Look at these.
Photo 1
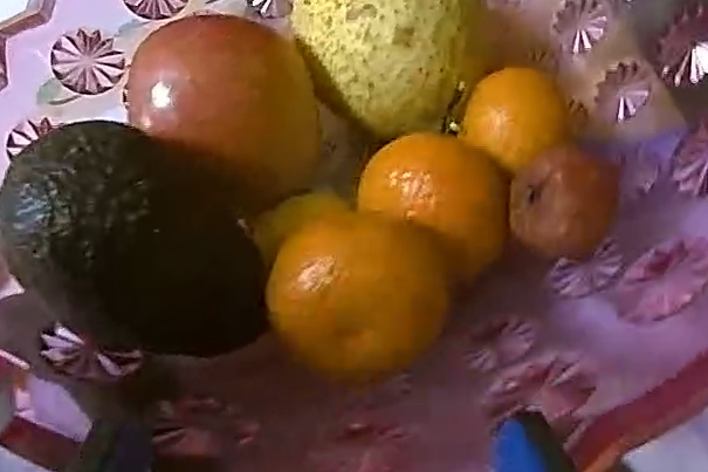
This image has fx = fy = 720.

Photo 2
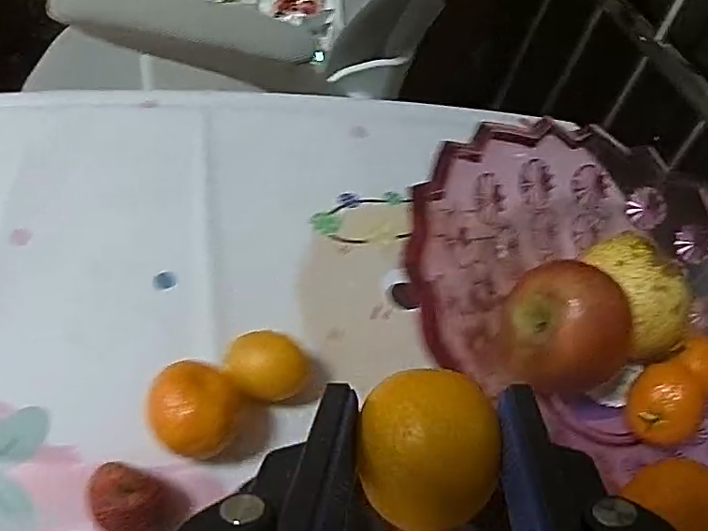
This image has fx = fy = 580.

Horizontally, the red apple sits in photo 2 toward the right.
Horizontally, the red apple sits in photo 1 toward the left.
